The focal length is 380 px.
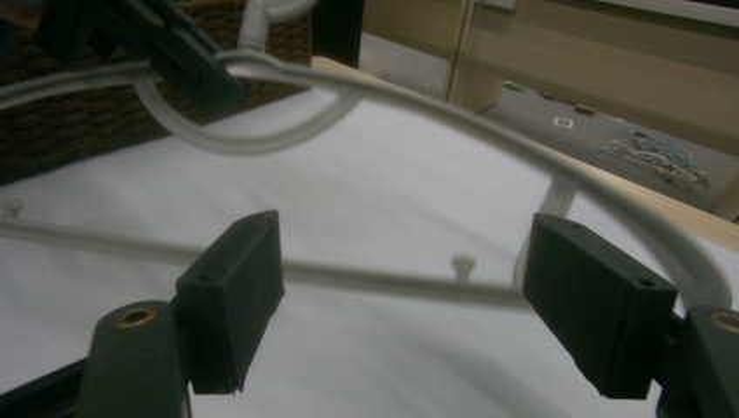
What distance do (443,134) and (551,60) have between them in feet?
4.402

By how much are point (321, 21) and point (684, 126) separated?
4.428ft

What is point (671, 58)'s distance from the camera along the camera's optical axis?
125.7cm

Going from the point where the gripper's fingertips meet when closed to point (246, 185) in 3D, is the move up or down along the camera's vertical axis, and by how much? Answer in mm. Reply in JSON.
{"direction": "up", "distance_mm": 27}

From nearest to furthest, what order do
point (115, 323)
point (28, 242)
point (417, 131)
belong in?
point (115, 323)
point (28, 242)
point (417, 131)

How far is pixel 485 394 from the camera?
207 mm

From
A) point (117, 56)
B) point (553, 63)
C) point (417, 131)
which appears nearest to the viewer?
point (117, 56)

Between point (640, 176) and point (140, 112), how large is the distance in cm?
205.5

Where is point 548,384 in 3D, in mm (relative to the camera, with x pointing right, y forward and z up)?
(102, 214, -100)

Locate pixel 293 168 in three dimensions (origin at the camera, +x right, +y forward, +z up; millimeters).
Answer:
(-72, 365, 39)

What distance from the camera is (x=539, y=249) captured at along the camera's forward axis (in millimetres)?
101

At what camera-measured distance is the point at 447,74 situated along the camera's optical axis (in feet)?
5.990

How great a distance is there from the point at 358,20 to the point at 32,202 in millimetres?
1287

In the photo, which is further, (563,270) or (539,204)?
(539,204)

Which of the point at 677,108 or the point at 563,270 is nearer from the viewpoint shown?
the point at 563,270

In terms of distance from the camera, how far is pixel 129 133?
1.199ft

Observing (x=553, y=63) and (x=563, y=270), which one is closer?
(x=563, y=270)

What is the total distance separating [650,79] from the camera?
132.1 centimetres

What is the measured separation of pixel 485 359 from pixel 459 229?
0.384 ft

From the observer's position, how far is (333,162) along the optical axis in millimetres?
378

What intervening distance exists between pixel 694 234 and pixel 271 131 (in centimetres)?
43.0

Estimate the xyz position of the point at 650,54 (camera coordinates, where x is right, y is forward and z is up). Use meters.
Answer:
(0.967, 1.289, 0.529)

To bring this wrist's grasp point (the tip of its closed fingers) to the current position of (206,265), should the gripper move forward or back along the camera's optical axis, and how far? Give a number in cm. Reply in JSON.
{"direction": "back", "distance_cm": 3.8}

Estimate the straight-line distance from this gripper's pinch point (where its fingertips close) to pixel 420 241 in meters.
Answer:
0.191

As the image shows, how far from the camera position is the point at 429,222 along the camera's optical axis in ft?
1.045

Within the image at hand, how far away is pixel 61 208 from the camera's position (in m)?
0.297

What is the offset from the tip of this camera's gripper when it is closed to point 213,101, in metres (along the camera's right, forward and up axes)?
(-0.088, 0.079, 0.061)
